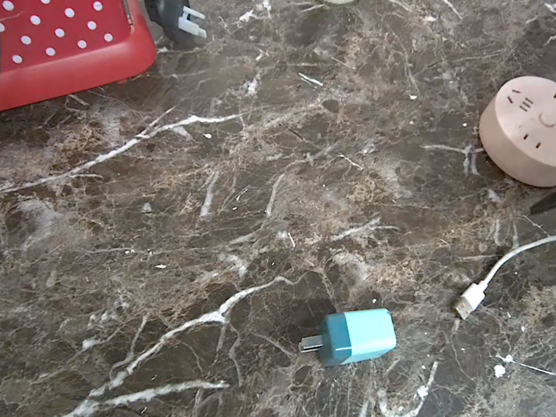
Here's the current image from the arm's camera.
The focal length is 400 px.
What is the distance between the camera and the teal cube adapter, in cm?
~25.5 cm
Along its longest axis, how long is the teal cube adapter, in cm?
~6.2 cm
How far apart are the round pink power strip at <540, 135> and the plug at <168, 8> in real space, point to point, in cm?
~35.3 cm
